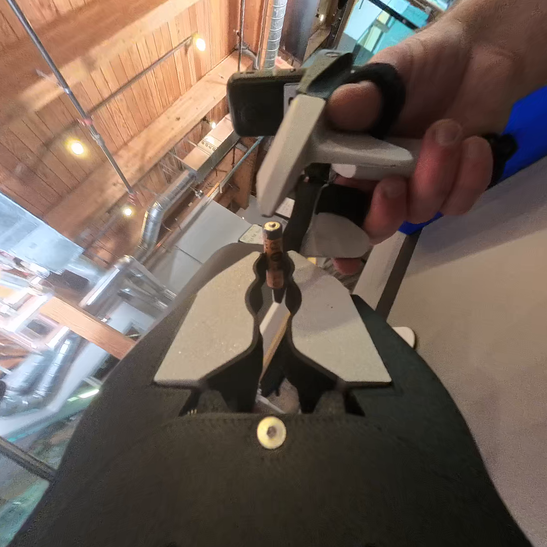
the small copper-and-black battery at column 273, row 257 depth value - 0.124 m
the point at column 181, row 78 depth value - 3.235 m
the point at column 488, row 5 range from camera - 0.130 m
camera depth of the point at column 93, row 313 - 2.685 m
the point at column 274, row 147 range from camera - 0.096 m
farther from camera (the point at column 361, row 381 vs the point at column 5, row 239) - the point at column 5, row 239
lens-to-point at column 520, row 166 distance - 0.294 m
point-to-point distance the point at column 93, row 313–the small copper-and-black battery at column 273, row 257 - 3.351 m
